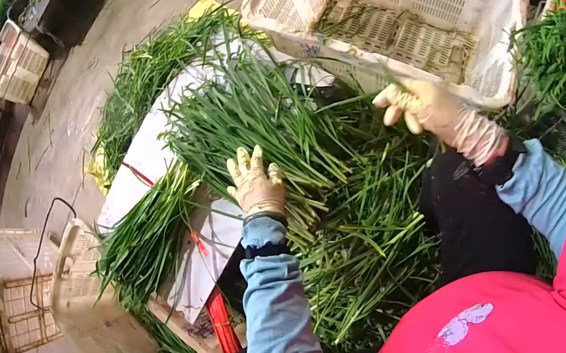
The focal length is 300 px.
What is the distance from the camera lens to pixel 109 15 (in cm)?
128.4

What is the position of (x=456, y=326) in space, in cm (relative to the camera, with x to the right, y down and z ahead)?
(17.1, 16.4, 24.5)

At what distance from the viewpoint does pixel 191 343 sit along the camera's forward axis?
59.9cm

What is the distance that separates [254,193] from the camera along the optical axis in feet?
1.651

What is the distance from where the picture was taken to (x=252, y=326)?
0.364m

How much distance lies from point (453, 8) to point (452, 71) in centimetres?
22.9

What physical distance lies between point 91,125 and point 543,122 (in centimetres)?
173.2

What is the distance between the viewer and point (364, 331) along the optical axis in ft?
1.821

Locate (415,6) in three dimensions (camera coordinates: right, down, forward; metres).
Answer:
(0.461, -0.601, 0.860)

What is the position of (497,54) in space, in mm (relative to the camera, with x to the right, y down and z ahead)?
(561, -312, 589)

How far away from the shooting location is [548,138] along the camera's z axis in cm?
59.2

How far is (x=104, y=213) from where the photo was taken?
0.750 meters

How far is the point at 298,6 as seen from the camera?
841 millimetres

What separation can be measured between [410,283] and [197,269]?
0.464 metres

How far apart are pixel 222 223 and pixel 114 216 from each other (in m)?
0.345

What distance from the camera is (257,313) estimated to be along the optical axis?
37.5 cm

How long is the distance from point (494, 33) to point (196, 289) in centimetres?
104.8
